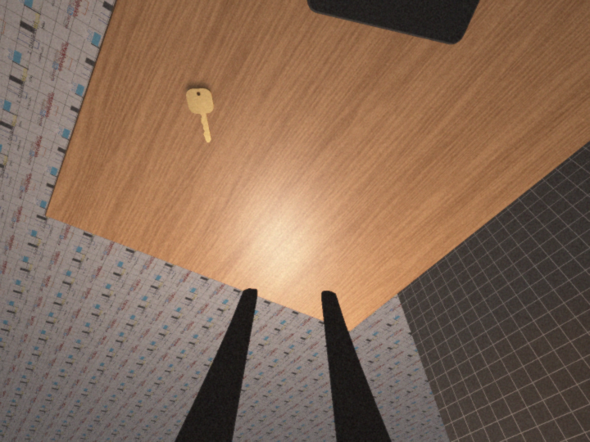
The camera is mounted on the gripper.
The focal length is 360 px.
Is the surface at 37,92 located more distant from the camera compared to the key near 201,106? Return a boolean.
True
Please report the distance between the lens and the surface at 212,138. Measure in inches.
Roughly 15.8 in
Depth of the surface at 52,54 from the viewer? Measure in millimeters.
Roughly 1130 mm
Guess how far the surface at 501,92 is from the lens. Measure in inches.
Roughly 15.2 in
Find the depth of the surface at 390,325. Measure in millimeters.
Roughly 2167 mm
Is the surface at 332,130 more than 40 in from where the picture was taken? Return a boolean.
False
